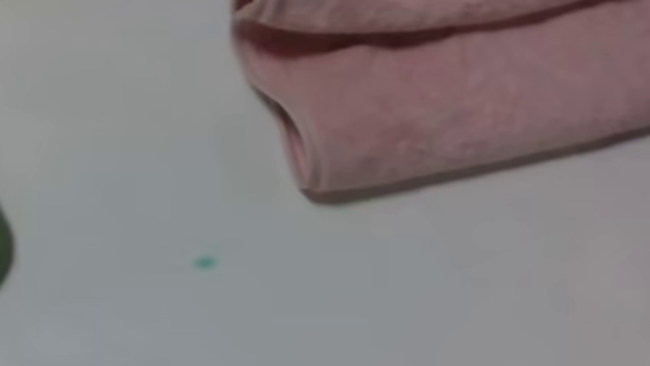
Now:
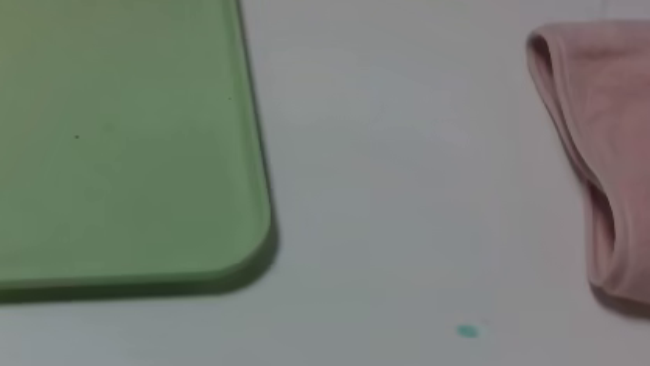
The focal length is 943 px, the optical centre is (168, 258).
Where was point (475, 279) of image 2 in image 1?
[200, 216]
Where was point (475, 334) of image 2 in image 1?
[214, 267]
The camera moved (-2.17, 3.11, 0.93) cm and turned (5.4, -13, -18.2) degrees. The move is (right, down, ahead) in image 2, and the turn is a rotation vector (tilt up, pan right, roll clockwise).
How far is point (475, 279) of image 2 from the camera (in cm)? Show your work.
Same point in image 1: (200, 216)
Lens distortion: small
Without the rotation = (200, 216) rotated by (-5.4, 13, 18.2) degrees = (414, 351)
Disparity in y = 351 - 279 = 72 px
Pixels from centre = 351 - 258 = 93 px
Depth = (focal length × move down - pixels from centre × move ahead) / disparity = (943 × 3.11 - 93 × 0.93) / 72 = (2932.73 - 86.49) / 72 = 2846.24 / 72 = 39.5 cm
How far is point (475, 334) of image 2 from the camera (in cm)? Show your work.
Same point in image 1: (214, 267)
Lens distortion: small
Without the rotation = (214, 267) rotated by (-5.4, 13, 18.2) degrees = (412, 406)
Disparity in y = 406 - 334 = 72 px
Pixels from centre = 406 - 258 = 148 px
Depth = (focal length × move down - pixels from centre × move ahead) / disparity = (943 × 3.11 - 148 × 0.93) / 72 = (2932.73 - 137.64) / 72 = 2795.09 / 72 = 38.8 cm
